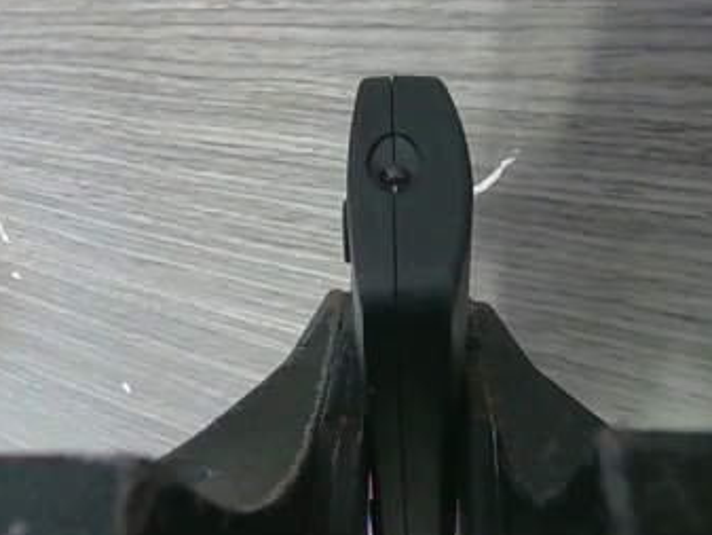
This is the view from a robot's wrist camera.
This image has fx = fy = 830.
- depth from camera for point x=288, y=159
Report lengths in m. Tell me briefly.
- The camera sees point x=288, y=159 at a depth of 0.186 m.
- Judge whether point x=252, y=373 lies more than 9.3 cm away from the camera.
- Yes.
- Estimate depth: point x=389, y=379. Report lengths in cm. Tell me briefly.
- From where the picture was taken, point x=389, y=379 is about 9.9 cm away.
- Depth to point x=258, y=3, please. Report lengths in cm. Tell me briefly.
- Seen from the camera, point x=258, y=3 lies at a depth of 17.2 cm.
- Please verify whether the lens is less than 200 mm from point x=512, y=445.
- Yes.
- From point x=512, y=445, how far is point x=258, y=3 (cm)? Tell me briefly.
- As the crow flies, point x=512, y=445 to point x=258, y=3 is 12.2 cm.
